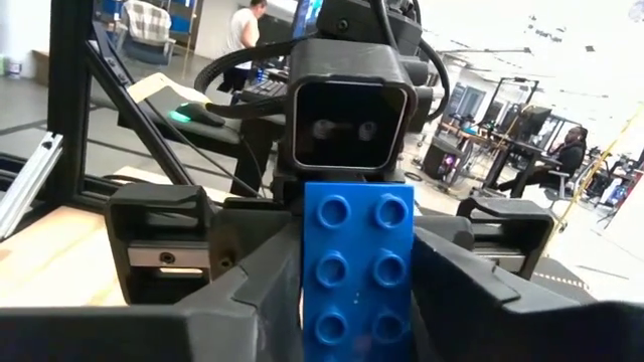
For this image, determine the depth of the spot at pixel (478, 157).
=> The spot at pixel (478, 157) sits about 15.2 ft away.
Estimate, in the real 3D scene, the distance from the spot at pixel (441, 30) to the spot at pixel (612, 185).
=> Straight line: 10.9 ft.
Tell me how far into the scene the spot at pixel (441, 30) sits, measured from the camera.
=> Depth: 14.8 ft.
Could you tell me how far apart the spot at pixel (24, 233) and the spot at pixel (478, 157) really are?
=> Around 16.3 ft.
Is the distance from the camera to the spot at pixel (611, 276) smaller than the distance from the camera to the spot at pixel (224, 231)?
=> no
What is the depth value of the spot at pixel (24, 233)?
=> 1.3 ft.
